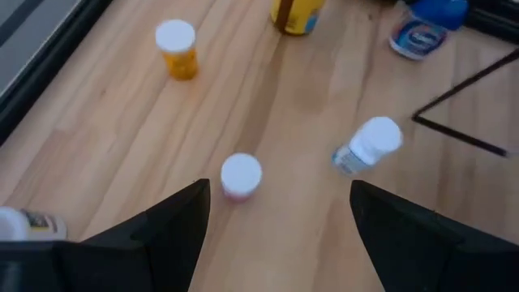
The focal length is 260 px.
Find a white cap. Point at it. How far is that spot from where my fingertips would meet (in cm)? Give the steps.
Where the fingertips would meet: pixel (285, 194), depth: about 11.0 cm
White cap: pixel (175, 36), depth: about 30.0 cm
Forward = object depth - fingertip depth = 30.0 - 11.0 = 19.0 cm
Right of the fingertips: about -10.9 cm
Down from the fingertips: about -14.8 cm
Distance = sqrt(forward^2 + right^2 + down^2) = sqrt(19.0^2 + (-10.9)^2 + (-14.8)^2) = 26.4 cm
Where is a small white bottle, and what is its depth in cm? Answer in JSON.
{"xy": [375, 141], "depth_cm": 26.9}
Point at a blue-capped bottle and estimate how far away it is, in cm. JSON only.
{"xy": [435, 16], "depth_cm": 34.6}
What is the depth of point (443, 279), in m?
0.062
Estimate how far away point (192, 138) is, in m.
0.333
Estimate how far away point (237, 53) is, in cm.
38.5
